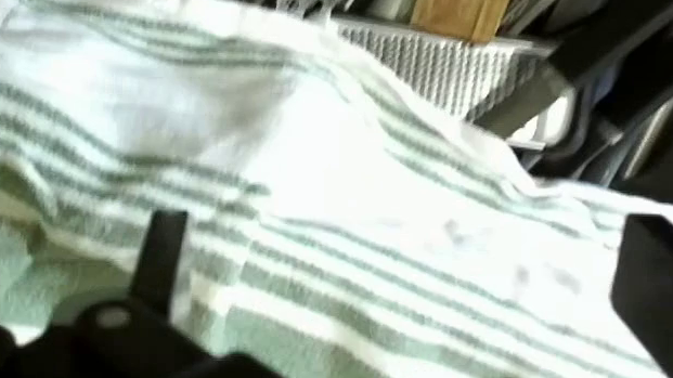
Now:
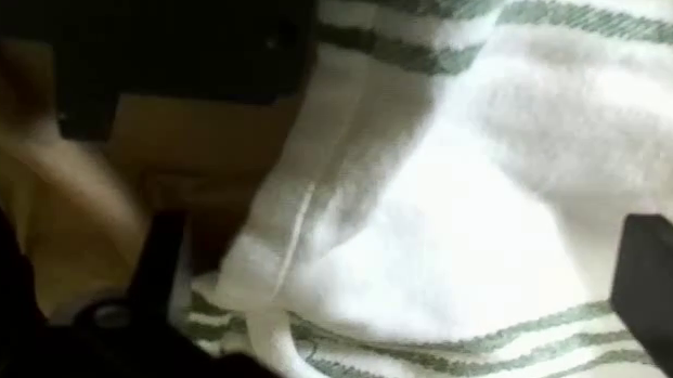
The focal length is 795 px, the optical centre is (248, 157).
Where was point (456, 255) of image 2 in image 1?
out of view
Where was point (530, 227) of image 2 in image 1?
out of view
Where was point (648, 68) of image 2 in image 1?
out of view
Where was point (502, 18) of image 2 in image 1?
out of view
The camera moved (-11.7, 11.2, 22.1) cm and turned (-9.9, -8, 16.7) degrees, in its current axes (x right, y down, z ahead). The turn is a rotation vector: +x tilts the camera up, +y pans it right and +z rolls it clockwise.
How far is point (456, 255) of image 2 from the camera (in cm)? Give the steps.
Match in image 1: out of view, so can't triangulate
Estimated depth: about 21.7 cm
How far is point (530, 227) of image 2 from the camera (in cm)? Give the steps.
Match in image 1: out of view, so can't triangulate
Estimated depth: about 22.4 cm
